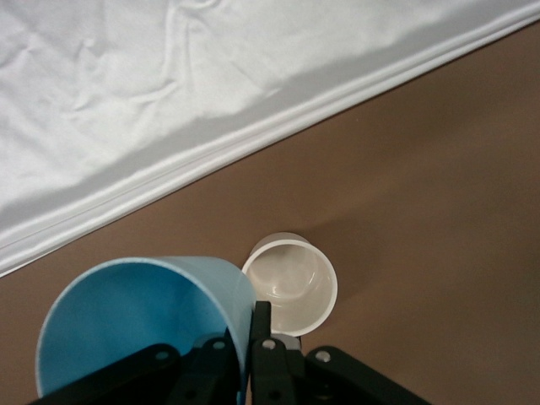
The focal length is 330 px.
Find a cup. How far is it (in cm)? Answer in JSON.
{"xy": [130, 304], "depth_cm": 17.3}
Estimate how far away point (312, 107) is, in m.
0.382
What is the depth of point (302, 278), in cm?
39.4
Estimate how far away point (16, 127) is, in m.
0.379
